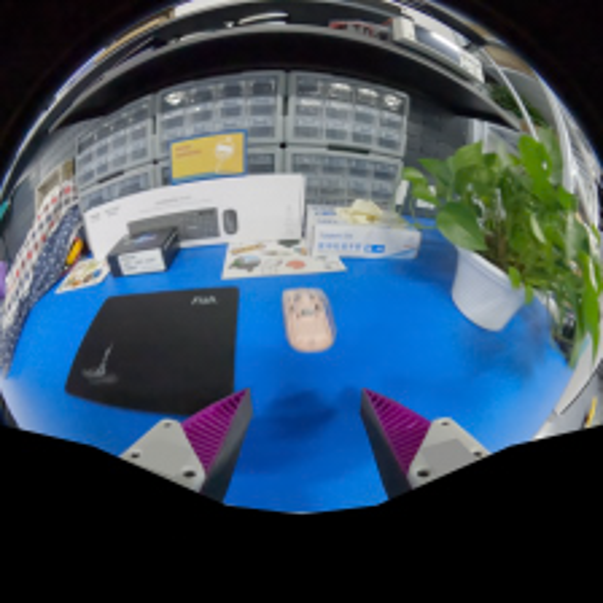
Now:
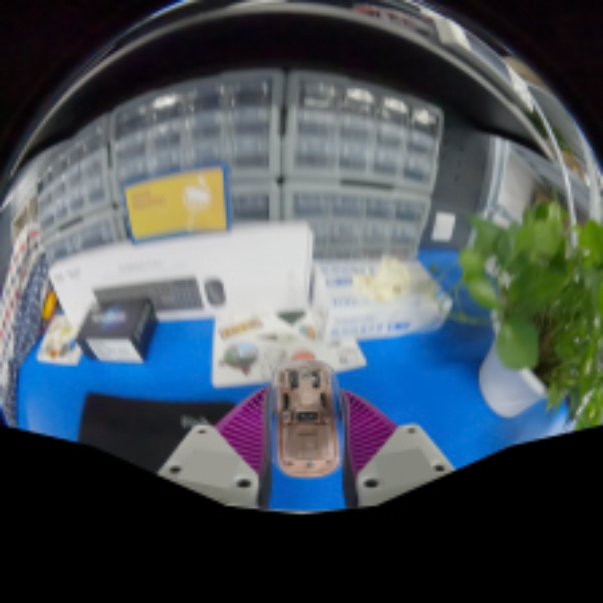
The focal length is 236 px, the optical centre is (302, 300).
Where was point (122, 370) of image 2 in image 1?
[144, 278]
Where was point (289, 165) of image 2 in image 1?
[289, 135]
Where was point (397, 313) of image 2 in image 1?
[371, 234]
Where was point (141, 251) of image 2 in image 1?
[177, 188]
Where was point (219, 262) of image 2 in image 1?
[235, 196]
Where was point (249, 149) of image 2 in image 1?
[260, 123]
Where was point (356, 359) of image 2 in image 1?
[338, 266]
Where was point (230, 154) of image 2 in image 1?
[247, 127]
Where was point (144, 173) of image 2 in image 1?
[182, 137]
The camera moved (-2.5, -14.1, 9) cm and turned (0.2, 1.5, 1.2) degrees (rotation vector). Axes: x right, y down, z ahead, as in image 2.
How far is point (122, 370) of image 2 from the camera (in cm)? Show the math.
In image 1: (144, 278)
Lens distortion: too large to triangulate
Depth by eye ≈ 26.9 cm
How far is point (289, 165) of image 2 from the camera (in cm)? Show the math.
In image 1: (289, 135)
Lens distortion: too large to triangulate
Depth by eye ≈ 31.0 cm
